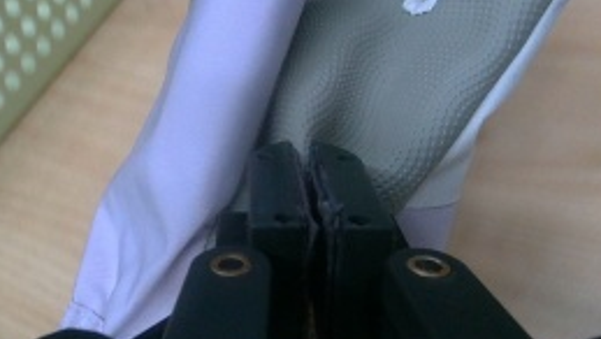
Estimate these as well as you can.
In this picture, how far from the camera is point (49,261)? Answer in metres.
Its depth is about 0.230 m.
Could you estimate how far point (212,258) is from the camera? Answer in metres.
The depth is 0.073 m.
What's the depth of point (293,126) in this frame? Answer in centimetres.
12.9 cm.
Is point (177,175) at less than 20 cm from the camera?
yep
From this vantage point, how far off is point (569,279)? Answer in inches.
Looks like 7.2 in.
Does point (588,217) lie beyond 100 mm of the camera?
yep
